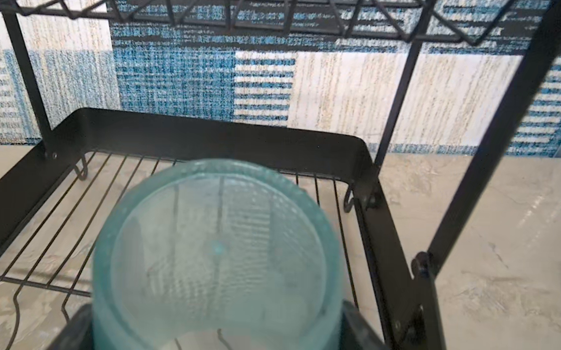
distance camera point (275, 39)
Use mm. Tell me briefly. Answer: Along the camera's viewing axis, point (275, 39) is 370mm out.
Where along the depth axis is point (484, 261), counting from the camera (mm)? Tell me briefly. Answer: Measured from the camera, point (484, 261) is 334mm away.
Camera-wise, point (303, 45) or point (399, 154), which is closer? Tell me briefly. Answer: Comparing how far point (303, 45) and point (399, 154) are from the camera, the nearer is point (303, 45).
